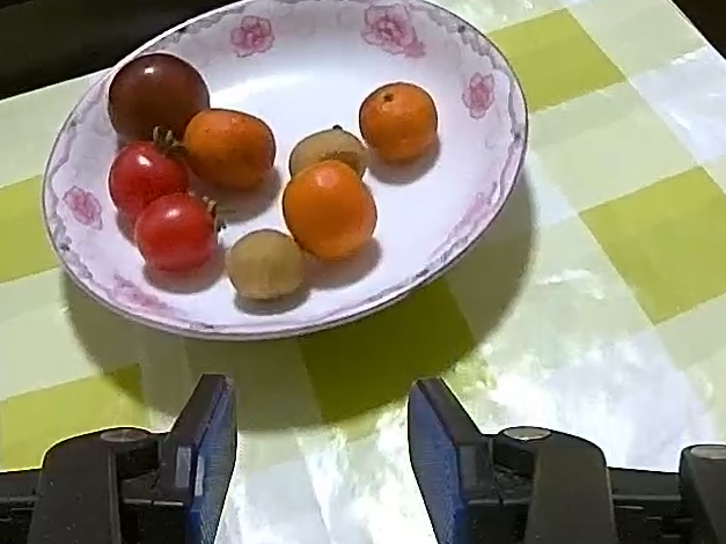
**If this photo were flipped top-to-bottom, which side of the dark plum-coloured fruit at column 155, row 96 would the small orange at column 400, row 120 be on: left or right?**
Right

**After a horizontal flip of the image, would the small orange at column 400, row 120 sit on the left side of the orange fruit at column 231, row 149?**
Yes

